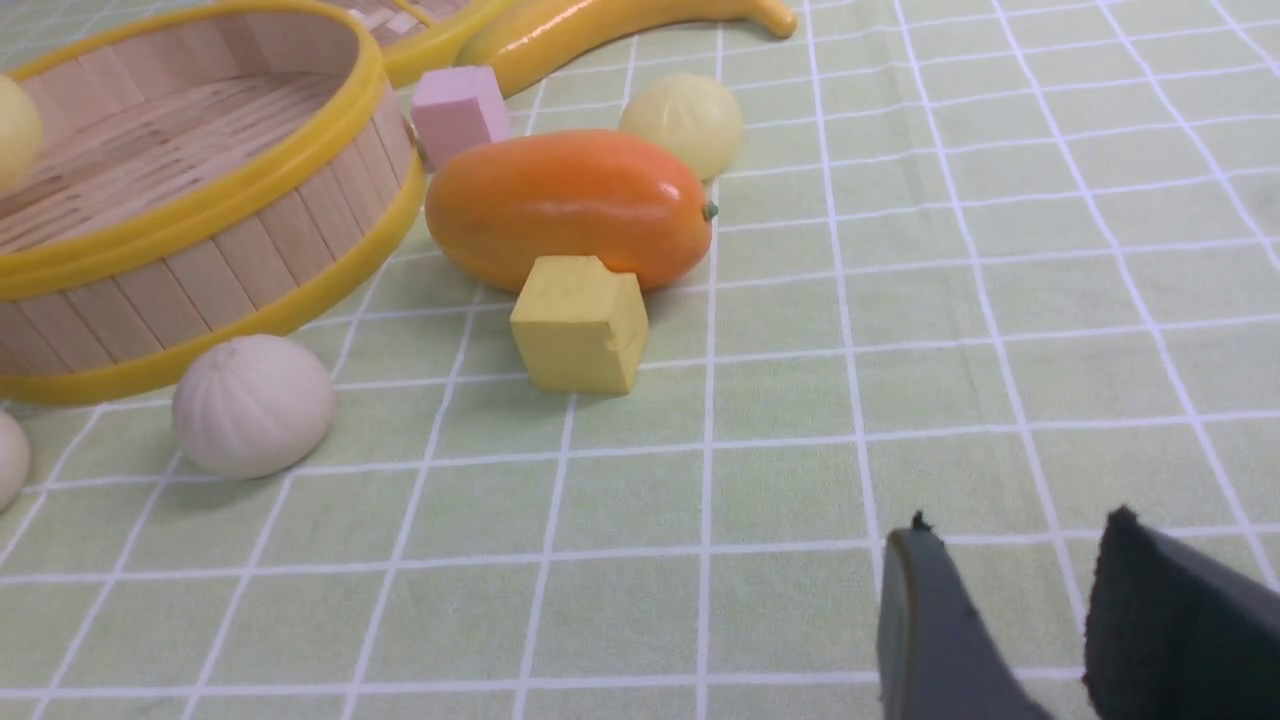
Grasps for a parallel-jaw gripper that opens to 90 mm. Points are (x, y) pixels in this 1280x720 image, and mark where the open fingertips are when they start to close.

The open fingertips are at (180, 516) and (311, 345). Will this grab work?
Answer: Yes

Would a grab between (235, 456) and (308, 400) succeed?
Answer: No

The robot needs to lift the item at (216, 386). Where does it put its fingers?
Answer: [[165, 514], [367, 352]]

